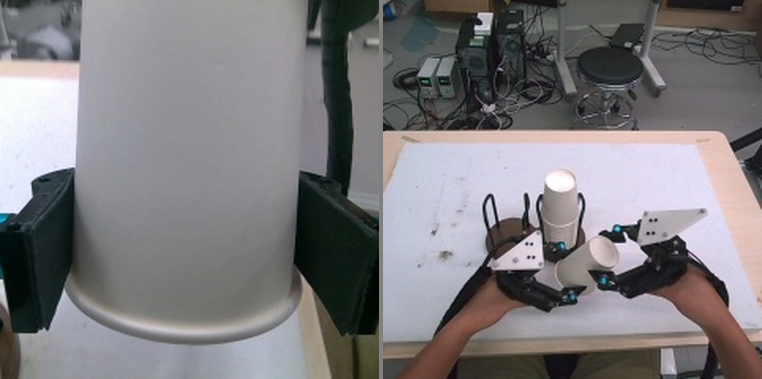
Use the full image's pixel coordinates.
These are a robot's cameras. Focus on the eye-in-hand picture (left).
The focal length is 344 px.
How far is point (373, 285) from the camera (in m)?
0.07
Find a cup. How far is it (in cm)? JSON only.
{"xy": [187, 158], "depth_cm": 7.6}
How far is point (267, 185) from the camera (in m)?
0.08
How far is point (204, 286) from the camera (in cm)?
8.0
